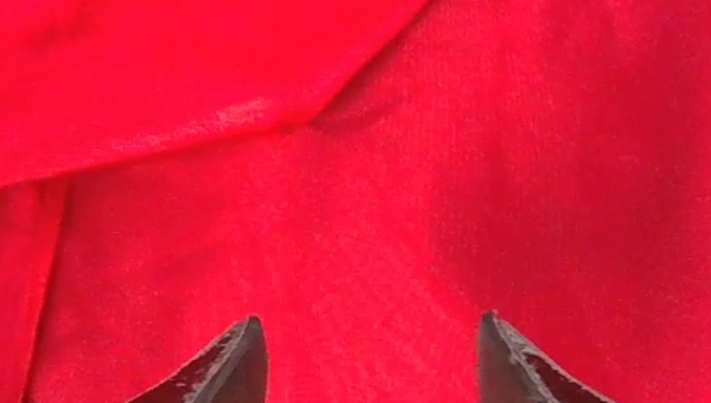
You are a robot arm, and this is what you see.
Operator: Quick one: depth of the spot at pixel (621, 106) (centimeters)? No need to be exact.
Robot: roughly 18 centimeters
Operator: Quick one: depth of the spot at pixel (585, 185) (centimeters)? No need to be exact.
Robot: roughly 19 centimeters
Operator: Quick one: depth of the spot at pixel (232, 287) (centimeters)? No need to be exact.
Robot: roughly 22 centimeters
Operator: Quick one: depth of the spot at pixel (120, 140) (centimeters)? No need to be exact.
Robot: roughly 22 centimeters
